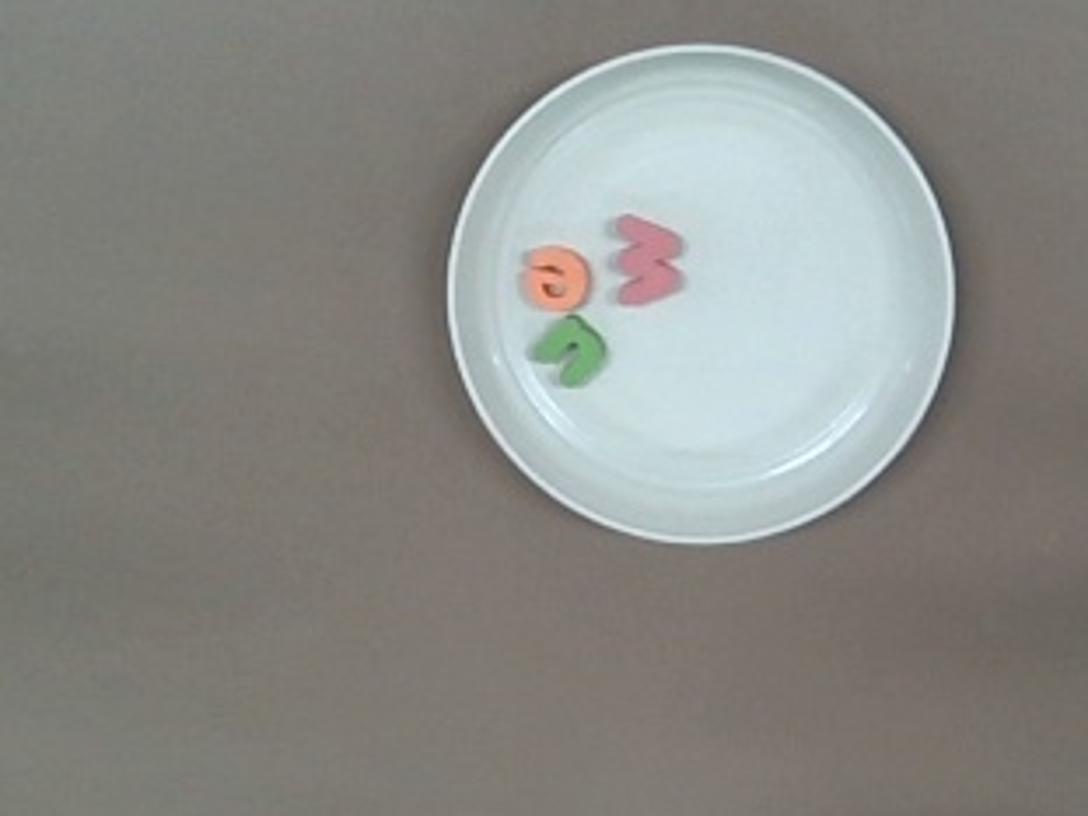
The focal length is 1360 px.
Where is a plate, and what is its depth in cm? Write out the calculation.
Location: (704, 278)
Opposite edges: (449, 294), (953, 294)
Span in the image = 953 - 449 = 504 px
Real span ~ 19.8 cm
Depth = focal length * real span / span in the image = 1360 * 19.8 / 504 = 53.4 cm
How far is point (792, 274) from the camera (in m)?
0.548
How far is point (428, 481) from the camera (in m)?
0.582
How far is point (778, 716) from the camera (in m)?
0.611
